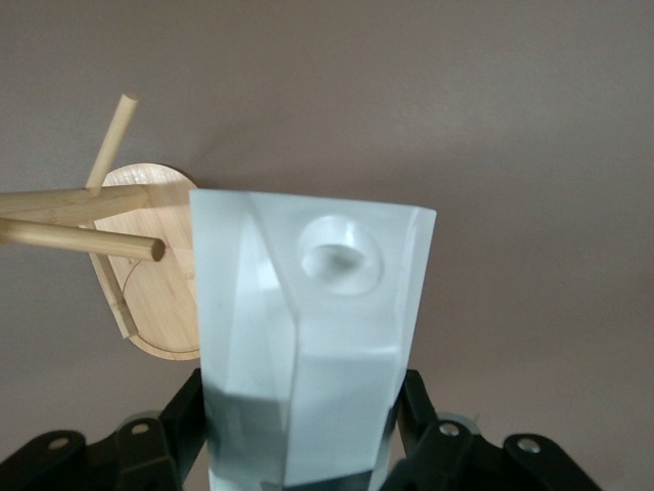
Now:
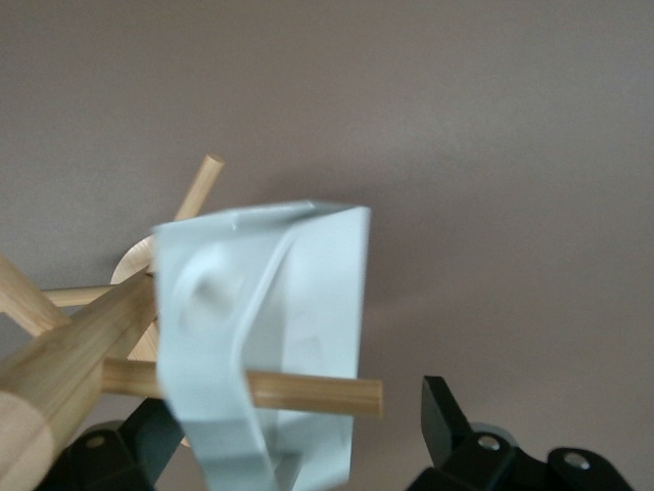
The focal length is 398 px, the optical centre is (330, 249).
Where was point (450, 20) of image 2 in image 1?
out of view
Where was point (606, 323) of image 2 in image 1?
[541, 289]
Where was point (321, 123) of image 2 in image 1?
[274, 79]
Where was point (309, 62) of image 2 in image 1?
[265, 22]
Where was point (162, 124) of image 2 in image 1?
[131, 71]
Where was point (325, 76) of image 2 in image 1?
[280, 36]
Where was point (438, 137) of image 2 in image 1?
[385, 99]
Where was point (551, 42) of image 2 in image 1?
[506, 14]
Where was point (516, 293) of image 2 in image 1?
[453, 251]
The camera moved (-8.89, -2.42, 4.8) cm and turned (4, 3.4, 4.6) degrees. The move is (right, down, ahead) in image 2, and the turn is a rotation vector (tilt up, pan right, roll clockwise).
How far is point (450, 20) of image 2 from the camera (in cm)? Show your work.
In image 1: out of view, so can't triangulate
Depth by eye ≈ 39.8 cm
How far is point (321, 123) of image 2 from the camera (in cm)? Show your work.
In image 1: (274, 79)
Lens distortion: small
With the camera's turn undone = (274, 79) rotated by (-4, -3.4, -4.6) degrees = (239, 115)
Parallax in x = 239 - 321 = -82 px
Pixels from centre = 239 - 330 = -91 px
Depth = (focal length × move right - pixels from centre × move ahead) / parallax = (398 × (-8.89) - (-91) × 4.8) / (-82) = (-3538.22 - (-436.8)) / (-82) = -3101.42 / (-82) = 37.8 cm
